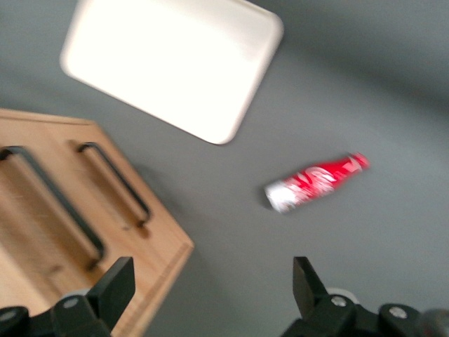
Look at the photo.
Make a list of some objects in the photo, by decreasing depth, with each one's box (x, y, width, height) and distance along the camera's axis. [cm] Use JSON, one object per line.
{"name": "white tray", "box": [60, 0, 223, 144], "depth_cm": 53.2}
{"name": "red soda bottle", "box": [265, 153, 105, 60], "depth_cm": 50.7}
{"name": "wooden drawer cabinet", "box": [0, 110, 193, 226], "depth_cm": 32.3}

